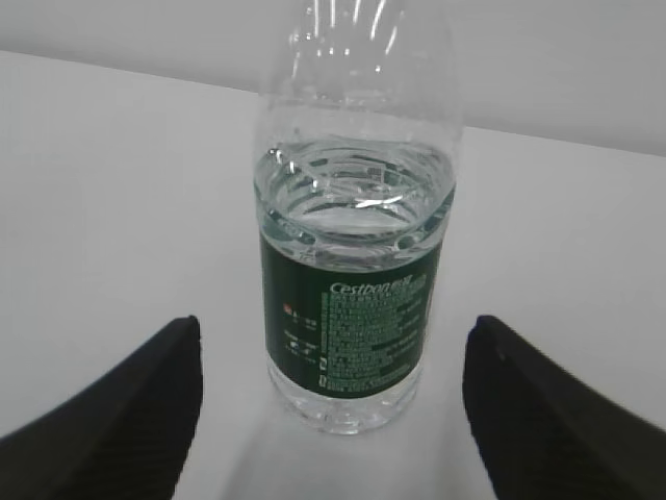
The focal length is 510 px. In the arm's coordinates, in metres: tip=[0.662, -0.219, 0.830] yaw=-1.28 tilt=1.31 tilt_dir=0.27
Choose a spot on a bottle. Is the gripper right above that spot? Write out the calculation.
Bottle: at (359, 125)
Where the gripper would land: (318, 488)
Gap right in the picture ≈ 0.034 m
Gap up in the picture ≈ 0.288 m
Picture right, in the arm's axes = (cos(yaw), sin(yaw)) = (cos(-1.28), sin(-1.28)) = (0.287, -0.958)
Picture up, in the arm's axes = (-sin(yaw), cos(yaw)) = (0.958, 0.287)
Move = gap right * picture right + gap up * picture up = 0.034 * (0.287, -0.958) + 0.288 * (0.958, 0.287) = (0.286, 0.050) m
New position = tip + move = (0.662, -0.219) + (0.286, 0.050) = (0.948, -0.169) m
Length of the move = sqrt(0.286^2 + 0.050^2) = 0.290 m
Lined up (within 0.02 m)? 0.290 >= 0.02, so no
